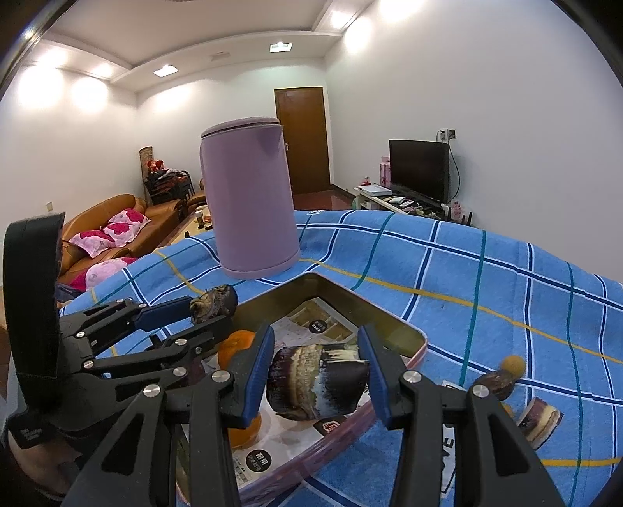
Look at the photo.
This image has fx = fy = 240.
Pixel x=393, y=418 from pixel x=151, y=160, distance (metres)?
4.698 meters.
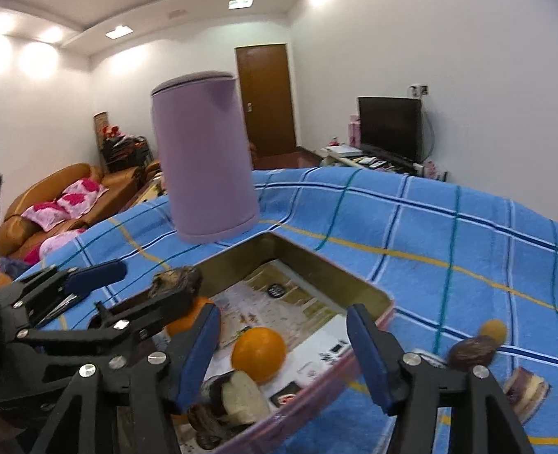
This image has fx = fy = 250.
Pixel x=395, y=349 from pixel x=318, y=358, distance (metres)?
0.104 meters.
